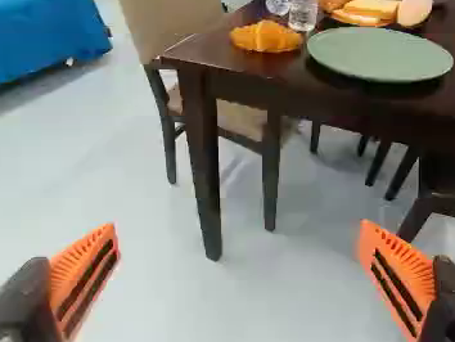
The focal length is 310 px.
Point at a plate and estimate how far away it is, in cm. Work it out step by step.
Pixel: (379, 55)
Opposite edges: (307, 48), (453, 61)
Size in pixels = √((453 − 307)² + (61 − 48)²) = 147 px
True size ≈ 25.2 cm
Distance from the camera = focal length × true size / size in pixels = 310 × 25.2 / 147 = 53.1 cm
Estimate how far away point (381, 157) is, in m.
1.250
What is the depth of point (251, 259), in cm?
104.9
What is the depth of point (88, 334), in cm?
87.7
